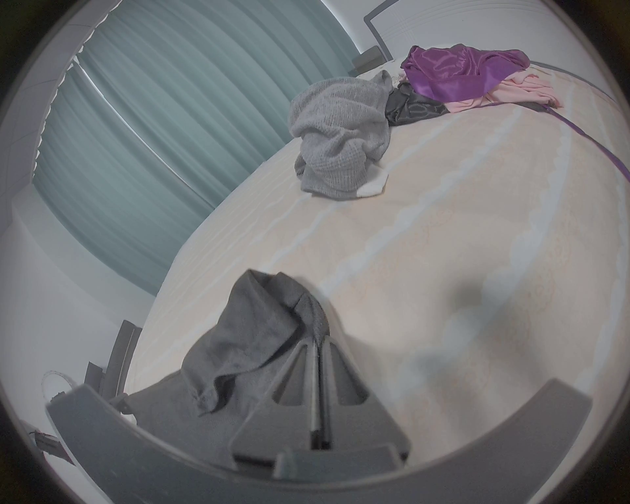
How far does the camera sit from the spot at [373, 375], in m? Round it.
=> 0.07
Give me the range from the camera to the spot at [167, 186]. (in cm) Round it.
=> 106
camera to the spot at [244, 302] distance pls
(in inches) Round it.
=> 4
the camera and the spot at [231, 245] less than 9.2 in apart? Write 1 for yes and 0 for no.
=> 0
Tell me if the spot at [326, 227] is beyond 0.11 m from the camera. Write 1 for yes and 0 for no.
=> 1
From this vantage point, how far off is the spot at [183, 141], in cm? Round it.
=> 92
